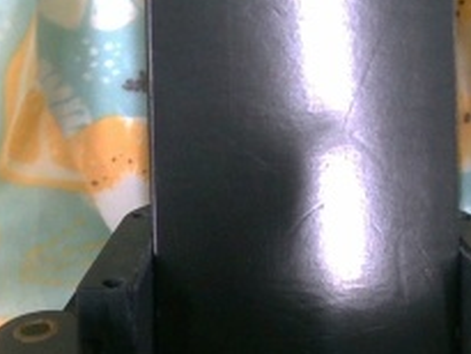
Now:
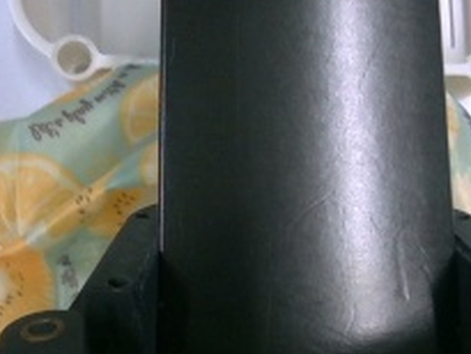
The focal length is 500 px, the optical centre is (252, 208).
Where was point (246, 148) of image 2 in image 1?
moved
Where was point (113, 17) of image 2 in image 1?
out of view
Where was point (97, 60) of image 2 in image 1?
out of view
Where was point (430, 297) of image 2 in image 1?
moved
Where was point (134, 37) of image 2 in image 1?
out of view
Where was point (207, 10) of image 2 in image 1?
moved
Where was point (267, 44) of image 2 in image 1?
moved
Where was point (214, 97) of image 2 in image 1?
moved
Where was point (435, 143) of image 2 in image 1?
moved
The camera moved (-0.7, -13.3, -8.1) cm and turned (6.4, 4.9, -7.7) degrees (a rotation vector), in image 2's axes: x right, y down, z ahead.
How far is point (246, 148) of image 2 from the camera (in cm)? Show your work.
Match in image 1: it moved, so can't triangulate
Depth by eye: about 8.6 cm
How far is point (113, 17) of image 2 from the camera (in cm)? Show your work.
Match in image 1: out of view, so can't triangulate
Depth by eye: about 21.6 cm
